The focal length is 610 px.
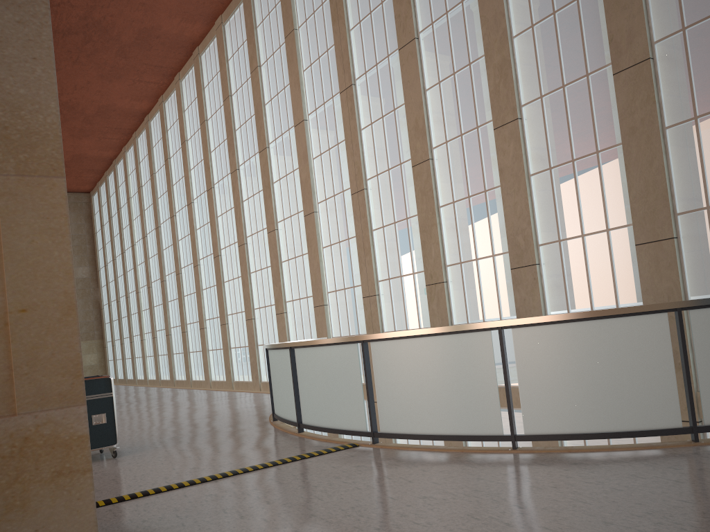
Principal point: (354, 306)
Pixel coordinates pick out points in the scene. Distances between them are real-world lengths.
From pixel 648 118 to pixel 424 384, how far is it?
286 inches

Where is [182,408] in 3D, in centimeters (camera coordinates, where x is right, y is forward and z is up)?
(-555, 1975, -329)

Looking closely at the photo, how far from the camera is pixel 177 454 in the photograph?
11.1 meters

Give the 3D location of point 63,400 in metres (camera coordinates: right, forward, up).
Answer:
(-2.56, 5.39, -0.83)

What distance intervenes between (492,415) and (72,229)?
5554 cm

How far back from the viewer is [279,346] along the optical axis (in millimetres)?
12342

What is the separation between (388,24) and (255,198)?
10975mm

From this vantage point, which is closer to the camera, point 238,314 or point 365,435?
point 365,435

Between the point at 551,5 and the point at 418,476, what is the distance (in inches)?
450

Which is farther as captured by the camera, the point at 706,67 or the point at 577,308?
the point at 577,308

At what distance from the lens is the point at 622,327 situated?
25.5 ft

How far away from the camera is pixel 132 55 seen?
31.8 meters

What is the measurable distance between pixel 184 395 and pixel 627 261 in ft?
60.2

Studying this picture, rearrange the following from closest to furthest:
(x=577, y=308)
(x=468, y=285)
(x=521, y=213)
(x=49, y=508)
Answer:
(x=49, y=508) → (x=577, y=308) → (x=521, y=213) → (x=468, y=285)

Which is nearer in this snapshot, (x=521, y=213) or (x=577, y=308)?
(x=577, y=308)

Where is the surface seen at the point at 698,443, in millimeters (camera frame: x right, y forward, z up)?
(4184, 7473, -1676)

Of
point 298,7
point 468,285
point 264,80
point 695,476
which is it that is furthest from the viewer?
point 264,80

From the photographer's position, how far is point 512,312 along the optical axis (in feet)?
50.3

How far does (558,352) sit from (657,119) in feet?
21.1

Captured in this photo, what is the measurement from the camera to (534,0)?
46.3 feet

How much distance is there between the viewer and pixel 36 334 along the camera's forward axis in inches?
210

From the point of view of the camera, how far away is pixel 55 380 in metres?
5.37

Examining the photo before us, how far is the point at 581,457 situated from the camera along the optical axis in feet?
24.6
